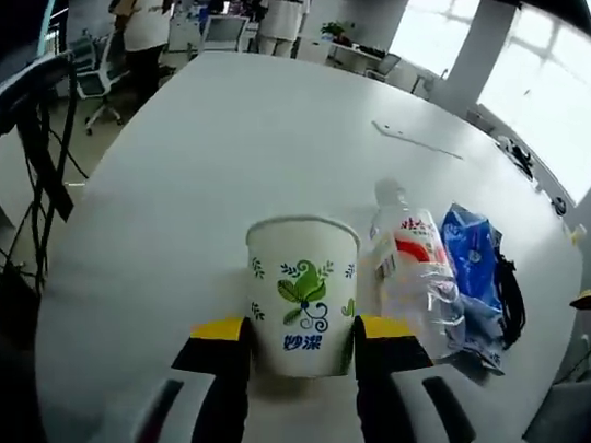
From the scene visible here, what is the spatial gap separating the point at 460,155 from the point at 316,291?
0.612 m

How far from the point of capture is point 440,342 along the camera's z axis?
4.67 inches

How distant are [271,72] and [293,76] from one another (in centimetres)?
6.2

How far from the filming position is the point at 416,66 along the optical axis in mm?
2697

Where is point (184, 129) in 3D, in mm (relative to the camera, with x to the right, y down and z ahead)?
(-152, -124, 270)

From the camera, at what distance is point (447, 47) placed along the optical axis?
2083 millimetres

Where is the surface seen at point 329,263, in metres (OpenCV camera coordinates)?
(0.015, 0.018, 0.098)

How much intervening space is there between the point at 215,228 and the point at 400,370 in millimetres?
168

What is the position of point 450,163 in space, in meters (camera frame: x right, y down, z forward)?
(0.343, -0.128, 0.418)

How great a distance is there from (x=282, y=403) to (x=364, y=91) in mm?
756

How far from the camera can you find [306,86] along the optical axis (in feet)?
1.618

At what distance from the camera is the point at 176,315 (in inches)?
5.24

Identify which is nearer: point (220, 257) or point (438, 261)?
point (438, 261)

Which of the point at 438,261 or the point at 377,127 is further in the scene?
the point at 377,127

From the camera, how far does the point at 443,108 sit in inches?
51.42

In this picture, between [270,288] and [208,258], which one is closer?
[270,288]

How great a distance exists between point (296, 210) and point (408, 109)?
64.8 cm

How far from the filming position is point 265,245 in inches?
4.06

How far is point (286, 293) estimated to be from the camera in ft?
0.307

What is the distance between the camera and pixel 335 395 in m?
0.120

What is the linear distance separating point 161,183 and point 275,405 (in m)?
0.216

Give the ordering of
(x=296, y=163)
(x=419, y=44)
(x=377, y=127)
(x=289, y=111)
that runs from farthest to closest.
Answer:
(x=419, y=44)
(x=377, y=127)
(x=289, y=111)
(x=296, y=163)

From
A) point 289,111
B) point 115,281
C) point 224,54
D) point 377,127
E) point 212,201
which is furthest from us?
point 224,54
